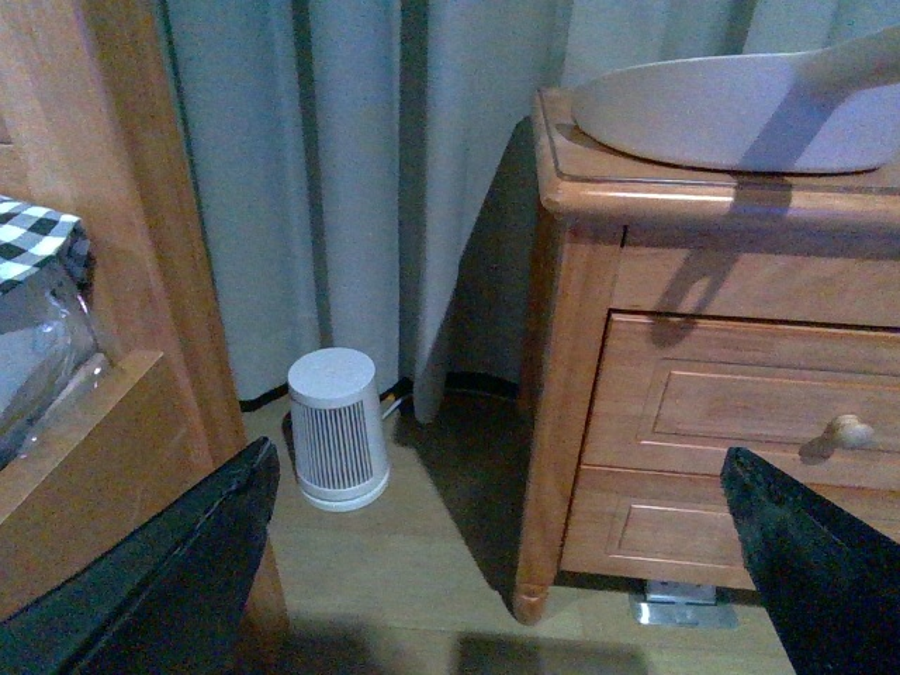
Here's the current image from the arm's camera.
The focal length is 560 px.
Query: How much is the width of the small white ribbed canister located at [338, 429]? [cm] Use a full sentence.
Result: For the small white ribbed canister located at [338, 429], the width is 12.2 cm.
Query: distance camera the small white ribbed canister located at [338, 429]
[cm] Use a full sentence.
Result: The depth of the small white ribbed canister located at [338, 429] is 73.2 cm.
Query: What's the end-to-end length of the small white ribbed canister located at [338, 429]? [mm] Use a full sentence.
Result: The longest visible dimension of the small white ribbed canister located at [338, 429] is 226 mm.
